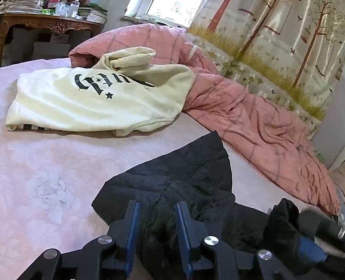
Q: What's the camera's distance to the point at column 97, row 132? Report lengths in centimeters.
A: 33.3
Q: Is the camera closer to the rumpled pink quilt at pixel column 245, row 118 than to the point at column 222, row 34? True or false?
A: true
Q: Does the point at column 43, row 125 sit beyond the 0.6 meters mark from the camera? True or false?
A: false
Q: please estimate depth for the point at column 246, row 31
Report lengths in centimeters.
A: 94.2
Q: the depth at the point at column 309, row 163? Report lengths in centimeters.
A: 60.2
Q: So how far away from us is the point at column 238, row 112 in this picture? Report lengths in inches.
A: 25.1
